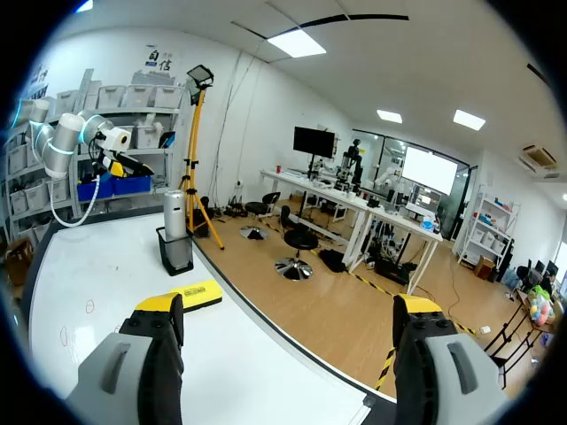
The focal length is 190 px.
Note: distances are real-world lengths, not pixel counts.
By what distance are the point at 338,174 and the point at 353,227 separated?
3.339 ft

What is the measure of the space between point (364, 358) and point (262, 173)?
2.435 metres

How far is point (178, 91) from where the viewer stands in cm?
128.6

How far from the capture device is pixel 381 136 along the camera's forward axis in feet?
15.788

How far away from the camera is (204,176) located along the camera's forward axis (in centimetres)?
247.0

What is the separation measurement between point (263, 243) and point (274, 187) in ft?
3.205

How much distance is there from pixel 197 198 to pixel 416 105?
13.207ft

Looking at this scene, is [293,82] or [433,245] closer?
[433,245]

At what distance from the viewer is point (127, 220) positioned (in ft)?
1.723

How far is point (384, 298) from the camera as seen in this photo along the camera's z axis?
1530 mm

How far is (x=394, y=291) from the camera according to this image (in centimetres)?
164.8

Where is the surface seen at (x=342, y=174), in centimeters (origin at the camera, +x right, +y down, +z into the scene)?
(102.2, -78.9, 336.2)

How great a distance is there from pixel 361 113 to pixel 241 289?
505.1 centimetres

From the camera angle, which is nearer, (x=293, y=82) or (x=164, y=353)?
(x=164, y=353)

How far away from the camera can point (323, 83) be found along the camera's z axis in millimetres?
3068

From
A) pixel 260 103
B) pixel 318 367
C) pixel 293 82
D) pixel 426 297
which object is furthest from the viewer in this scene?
pixel 293 82

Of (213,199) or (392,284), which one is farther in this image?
(213,199)

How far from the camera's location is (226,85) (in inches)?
84.30

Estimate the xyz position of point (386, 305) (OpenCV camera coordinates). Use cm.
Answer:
(92.9, 83.4, 144.3)

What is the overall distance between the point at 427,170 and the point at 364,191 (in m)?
1.528

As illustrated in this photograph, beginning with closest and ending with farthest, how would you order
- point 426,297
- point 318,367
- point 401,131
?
point 318,367 < point 426,297 < point 401,131

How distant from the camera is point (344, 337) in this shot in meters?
1.085

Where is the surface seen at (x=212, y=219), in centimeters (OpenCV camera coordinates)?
(-108.1, 3.5, 250.7)
